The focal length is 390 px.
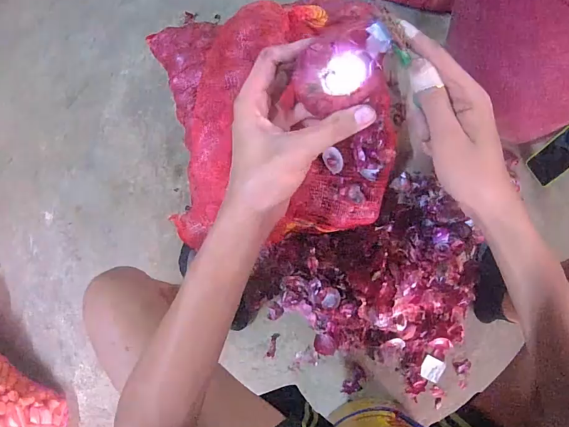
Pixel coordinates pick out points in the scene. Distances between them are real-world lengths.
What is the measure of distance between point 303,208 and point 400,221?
0.209m

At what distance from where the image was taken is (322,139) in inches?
11.31

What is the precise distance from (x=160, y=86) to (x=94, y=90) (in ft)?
0.809

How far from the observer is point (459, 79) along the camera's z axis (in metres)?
0.255

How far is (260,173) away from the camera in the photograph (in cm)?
29.1

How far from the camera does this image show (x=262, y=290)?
84.7 cm

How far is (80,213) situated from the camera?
3.254 feet

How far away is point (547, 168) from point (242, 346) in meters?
0.819

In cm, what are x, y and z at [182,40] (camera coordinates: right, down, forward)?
(-23.5, -40.3, 81.2)

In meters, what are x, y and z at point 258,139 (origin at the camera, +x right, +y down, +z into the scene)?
(-0.020, -0.057, 0.295)

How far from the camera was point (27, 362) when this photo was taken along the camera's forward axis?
942 millimetres

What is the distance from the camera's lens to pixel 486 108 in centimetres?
25.7

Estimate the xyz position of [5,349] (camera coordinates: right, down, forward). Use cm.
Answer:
(-91.8, 40.6, 96.3)

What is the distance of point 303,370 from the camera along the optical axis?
799 millimetres

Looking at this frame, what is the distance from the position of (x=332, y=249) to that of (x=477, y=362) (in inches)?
16.29

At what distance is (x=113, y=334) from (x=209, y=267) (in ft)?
0.485

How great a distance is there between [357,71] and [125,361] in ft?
1.114

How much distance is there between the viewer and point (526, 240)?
0.252 meters
